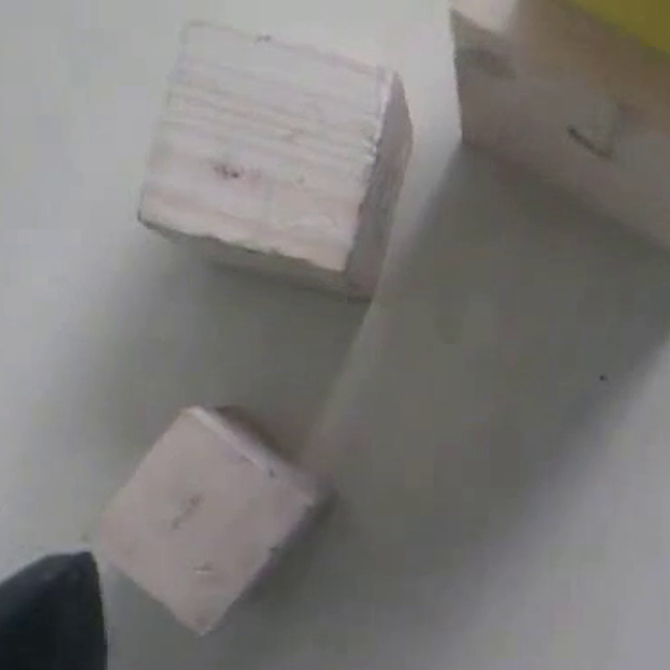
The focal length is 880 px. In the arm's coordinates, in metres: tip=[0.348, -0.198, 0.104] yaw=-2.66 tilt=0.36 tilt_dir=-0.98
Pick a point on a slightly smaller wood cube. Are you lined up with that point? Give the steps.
Slightly smaller wood cube: at (208, 511)
Where the gripper would land: (454, 505)
Offset right in the image ≈ -0.058 m
Offset up in the image ≈ 0.003 m
Image right, in the arm's axes = (cos(yaw), sin(yaw)) = (cos(-2.66), sin(-2.66)) = (-0.886, -0.463)
Image up, in the arm's axes = (-sin(yaw), cos(yaw)) = (0.463, -0.886)
Move = offset right × image right + offset up × image up = -0.058 × (-0.886, -0.463) + 0.003 × (0.463, -0.886) = (0.053, 0.024) m
Target = tip + move = (0.348, -0.198) + (0.053, 0.024) = (0.401, -0.174) m
Length of the move = √(0.053² + 0.024²) = 0.058 m
Lined up (within 0.02 m)? 0.058 ≥ 0.02, so no
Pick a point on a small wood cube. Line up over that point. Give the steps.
Small wood cube: at (280, 153)
Where the gripper would land: (454, 505)
Offset right in the image ≈ -0.039 m
Offset up in the image ≈ 0.086 m
Image right, in the arm's axes = (cos(yaw), sin(yaw)) = (cos(-2.66), sin(-2.66)) = (-0.886, -0.463)
Image up, in the arm's axes = (-sin(yaw), cos(yaw)) = (0.463, -0.886)
Move = offset right × image right + offset up × image up = -0.039 × (-0.886, -0.463) + 0.086 × (0.463, -0.886) = (0.074, -0.058) m
Target = tip + move = (0.348, -0.198) + (0.074, -0.058) = (0.422, -0.256) m
Length of the move = √(0.074² + (-0.058)²) = 0.094 m
Lined up before the move (within 0.02 m)? 0.094 ≥ 0.02, so no
